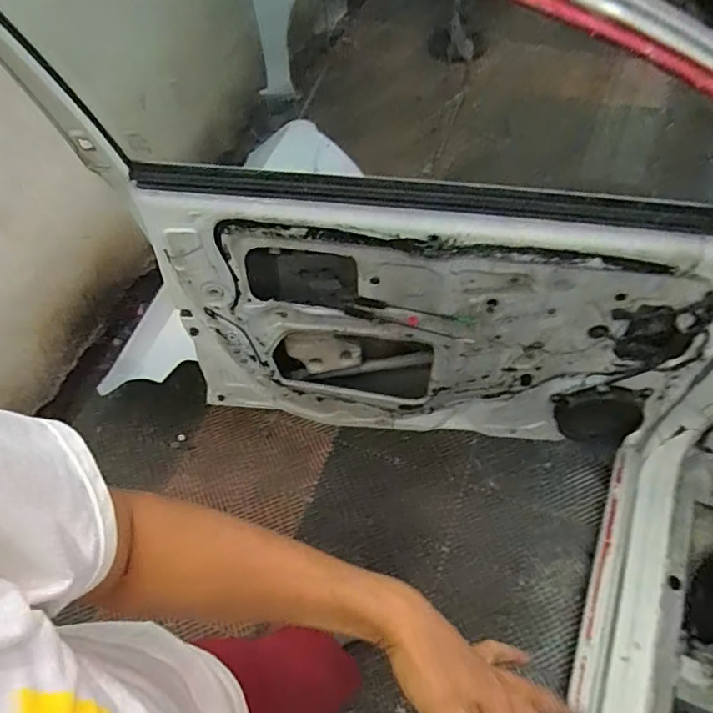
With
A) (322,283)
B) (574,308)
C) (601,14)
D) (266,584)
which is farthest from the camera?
(322,283)

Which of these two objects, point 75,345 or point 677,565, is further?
point 75,345

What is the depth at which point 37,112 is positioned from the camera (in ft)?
4.108

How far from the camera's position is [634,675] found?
1.012 meters

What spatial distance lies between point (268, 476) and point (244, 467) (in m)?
0.079

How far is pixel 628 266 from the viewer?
2.831 feet

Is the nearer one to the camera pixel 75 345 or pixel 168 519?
pixel 168 519

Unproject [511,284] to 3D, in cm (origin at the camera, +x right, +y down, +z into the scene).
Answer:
(25.5, -11.5, 92.1)

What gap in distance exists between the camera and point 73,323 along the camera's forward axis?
68.34 inches

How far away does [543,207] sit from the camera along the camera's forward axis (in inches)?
31.76

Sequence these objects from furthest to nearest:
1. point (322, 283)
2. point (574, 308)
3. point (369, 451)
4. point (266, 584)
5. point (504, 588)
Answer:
1. point (369, 451)
2. point (504, 588)
3. point (322, 283)
4. point (574, 308)
5. point (266, 584)

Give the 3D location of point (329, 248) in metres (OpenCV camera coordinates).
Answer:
(-0.046, -0.171, 0.886)

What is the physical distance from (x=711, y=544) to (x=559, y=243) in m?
0.908

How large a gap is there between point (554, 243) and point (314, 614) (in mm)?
663

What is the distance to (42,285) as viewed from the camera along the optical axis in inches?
61.51

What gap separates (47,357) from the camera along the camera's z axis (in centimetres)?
166.5

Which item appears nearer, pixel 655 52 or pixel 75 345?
pixel 655 52

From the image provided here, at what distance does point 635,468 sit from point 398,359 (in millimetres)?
614

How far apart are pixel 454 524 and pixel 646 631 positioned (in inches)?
21.43

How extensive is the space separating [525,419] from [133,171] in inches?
35.90

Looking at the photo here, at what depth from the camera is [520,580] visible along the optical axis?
141.2 centimetres

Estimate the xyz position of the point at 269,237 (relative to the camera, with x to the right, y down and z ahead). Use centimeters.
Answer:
(-14.0, -18.6, 86.7)

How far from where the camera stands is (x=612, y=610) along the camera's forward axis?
1103mm
